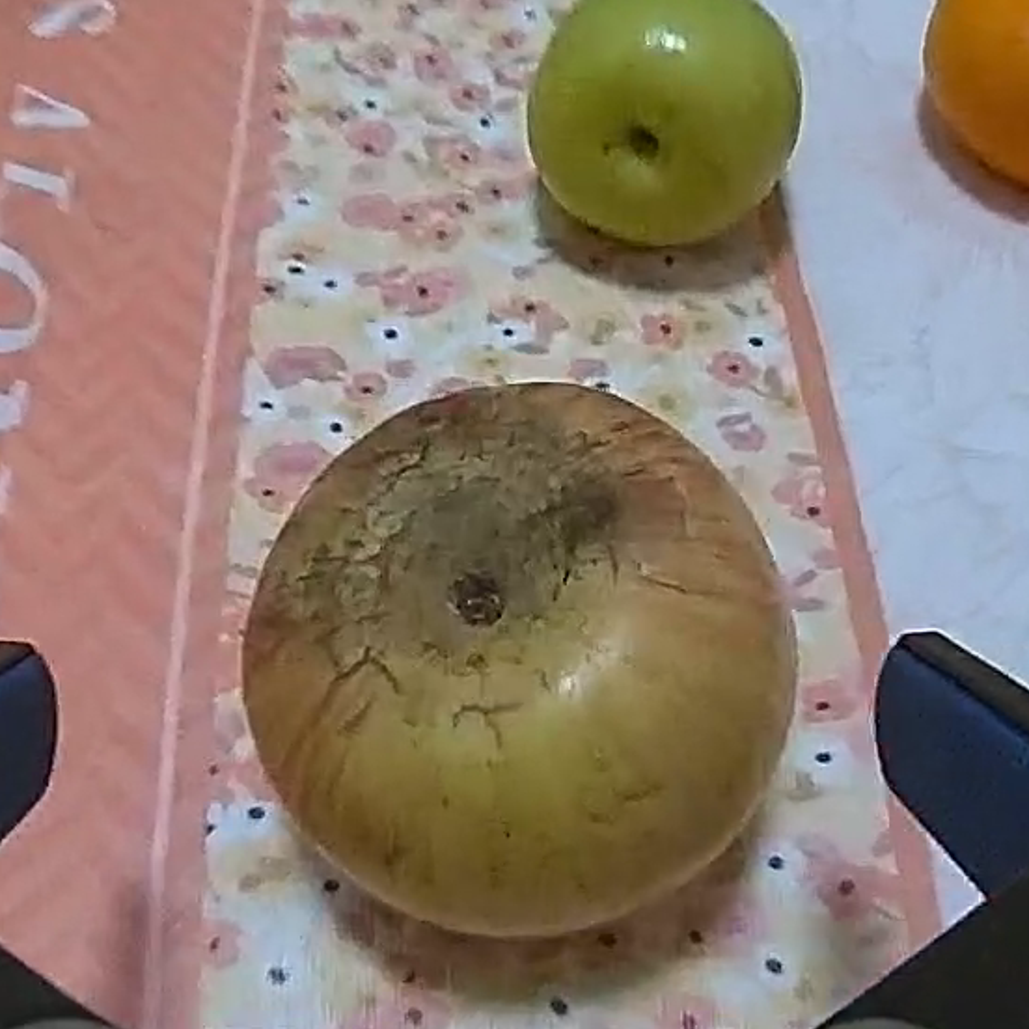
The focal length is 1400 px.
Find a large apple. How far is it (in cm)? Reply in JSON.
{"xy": [662, 114], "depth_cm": 25.0}
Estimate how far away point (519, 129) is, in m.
0.304
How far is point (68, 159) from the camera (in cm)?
28.5
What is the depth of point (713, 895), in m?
0.191
